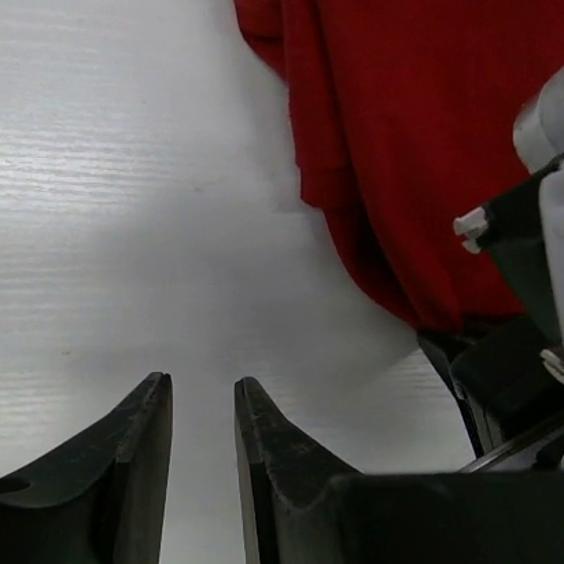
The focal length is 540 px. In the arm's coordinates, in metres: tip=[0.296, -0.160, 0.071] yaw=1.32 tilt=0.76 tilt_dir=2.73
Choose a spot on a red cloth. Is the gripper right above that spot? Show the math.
Red cloth: at (410, 83)
Spot straight below the gripper: (186, 347)
Offset right in the image ≈ 0.074 m
Offset up in the image ≈ 0.092 m
Image right, in the arm's axes = (cos(yaw), sin(yaw)) = (cos(1.32), sin(1.32)) = (0.248, 0.969)
Image up, in the arm's axes = (-sin(yaw), cos(yaw)) = (-0.969, 0.248)
Move = offset right * image right + offset up * image up = 0.074 * (0.248, 0.969) + 0.092 * (-0.969, 0.248) = (-0.071, 0.095) m
Goal = tip + move = (0.296, -0.160) + (-0.071, 0.095) = (0.225, -0.065) m
Distance to move = sqrt((-0.071)^2 + 0.095^2) = 0.119 m
Lined up (within 0.02 m)? 0.119 >= 0.02, so no
